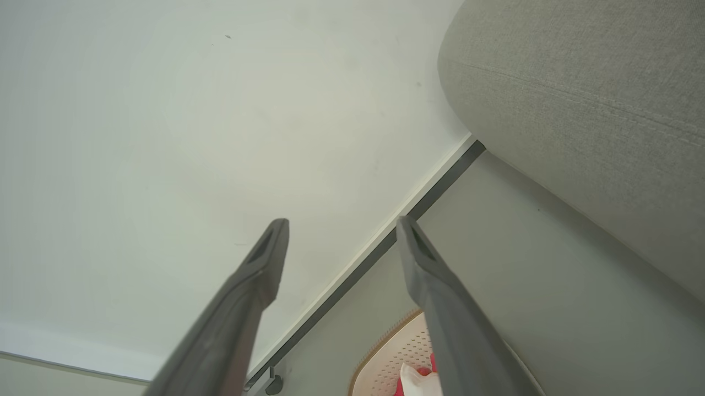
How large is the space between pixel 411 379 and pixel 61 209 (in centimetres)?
77.6

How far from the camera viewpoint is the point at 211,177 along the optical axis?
561mm

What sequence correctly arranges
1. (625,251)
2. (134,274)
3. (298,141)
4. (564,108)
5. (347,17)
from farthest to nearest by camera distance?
(134,274)
(298,141)
(347,17)
(625,251)
(564,108)

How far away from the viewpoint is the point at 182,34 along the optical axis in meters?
0.42

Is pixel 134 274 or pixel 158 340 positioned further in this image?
pixel 158 340

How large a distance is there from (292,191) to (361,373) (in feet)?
1.31

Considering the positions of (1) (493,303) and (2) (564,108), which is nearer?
(2) (564,108)

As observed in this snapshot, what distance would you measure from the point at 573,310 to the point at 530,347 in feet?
0.29

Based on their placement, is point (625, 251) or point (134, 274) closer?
point (625, 251)

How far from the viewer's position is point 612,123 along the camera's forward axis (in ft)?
0.62

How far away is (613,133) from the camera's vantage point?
0.19 meters

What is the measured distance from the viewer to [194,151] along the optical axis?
526mm

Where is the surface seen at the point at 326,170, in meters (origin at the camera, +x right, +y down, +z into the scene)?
(-0.060, -0.108, 0.602)

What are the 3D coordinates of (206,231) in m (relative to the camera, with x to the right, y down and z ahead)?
(-0.346, 0.030, 0.630)

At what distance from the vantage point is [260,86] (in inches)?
19.09

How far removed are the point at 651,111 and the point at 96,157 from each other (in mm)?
760

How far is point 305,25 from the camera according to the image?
0.45 m

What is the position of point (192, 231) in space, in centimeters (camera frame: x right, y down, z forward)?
(-37.4, 2.8, 62.1)

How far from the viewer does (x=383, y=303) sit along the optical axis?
71.1cm

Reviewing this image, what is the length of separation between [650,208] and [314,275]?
69.8cm

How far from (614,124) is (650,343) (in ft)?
1.04

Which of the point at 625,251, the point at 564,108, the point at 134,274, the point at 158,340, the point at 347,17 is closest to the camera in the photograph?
the point at 564,108

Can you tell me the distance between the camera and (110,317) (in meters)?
0.72
